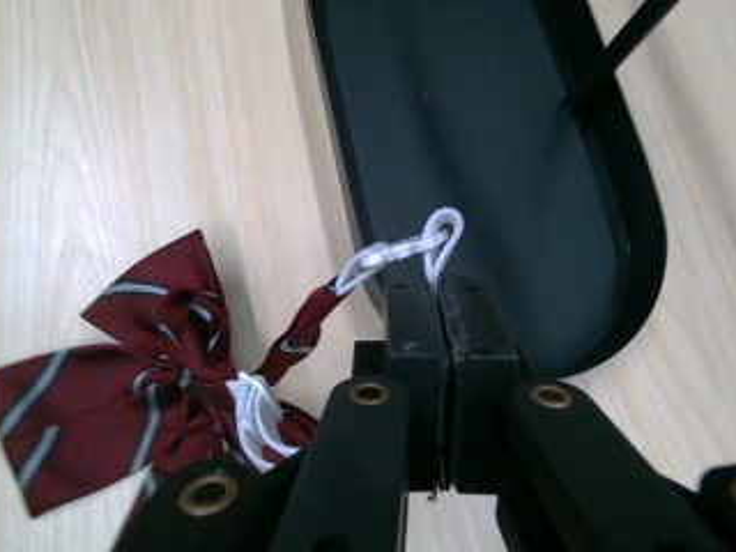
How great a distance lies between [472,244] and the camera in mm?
262

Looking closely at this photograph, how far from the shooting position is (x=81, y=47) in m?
0.26

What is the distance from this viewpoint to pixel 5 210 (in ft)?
0.77

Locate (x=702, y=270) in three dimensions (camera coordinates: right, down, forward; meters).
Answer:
(0.193, -0.003, 0.282)

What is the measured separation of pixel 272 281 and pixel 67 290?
9.2 cm

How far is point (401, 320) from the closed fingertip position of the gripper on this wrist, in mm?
23

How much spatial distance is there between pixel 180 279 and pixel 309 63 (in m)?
0.14

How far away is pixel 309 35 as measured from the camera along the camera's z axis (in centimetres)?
28.1

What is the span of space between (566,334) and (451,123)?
131 mm

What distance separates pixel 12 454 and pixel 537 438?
230mm

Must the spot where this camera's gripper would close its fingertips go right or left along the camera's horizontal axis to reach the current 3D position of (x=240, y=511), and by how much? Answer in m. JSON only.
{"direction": "left", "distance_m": 0.025}

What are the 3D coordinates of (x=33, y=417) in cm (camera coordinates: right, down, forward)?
(-14.1, 6.0, 21.3)

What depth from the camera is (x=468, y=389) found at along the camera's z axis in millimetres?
77

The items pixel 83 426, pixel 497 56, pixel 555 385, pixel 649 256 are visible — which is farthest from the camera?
pixel 497 56

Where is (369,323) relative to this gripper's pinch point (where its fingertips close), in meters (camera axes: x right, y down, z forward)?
(-0.011, 0.015, 0.135)

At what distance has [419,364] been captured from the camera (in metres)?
0.08

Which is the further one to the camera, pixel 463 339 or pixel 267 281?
pixel 267 281

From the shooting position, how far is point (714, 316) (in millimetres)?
276

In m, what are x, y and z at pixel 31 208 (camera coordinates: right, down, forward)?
(-0.158, -0.032, 0.236)

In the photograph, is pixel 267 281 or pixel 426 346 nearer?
pixel 426 346

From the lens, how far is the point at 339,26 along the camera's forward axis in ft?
0.92

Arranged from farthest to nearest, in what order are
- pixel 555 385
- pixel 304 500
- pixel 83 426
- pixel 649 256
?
pixel 649 256 → pixel 83 426 → pixel 555 385 → pixel 304 500

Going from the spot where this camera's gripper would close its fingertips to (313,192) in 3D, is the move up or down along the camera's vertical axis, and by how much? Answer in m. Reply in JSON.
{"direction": "up", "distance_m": 0.052}

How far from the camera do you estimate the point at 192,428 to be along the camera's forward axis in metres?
0.22

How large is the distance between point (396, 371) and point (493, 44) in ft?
0.89

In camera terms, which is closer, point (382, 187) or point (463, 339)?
point (463, 339)

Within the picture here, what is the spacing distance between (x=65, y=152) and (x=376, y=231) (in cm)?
15.6
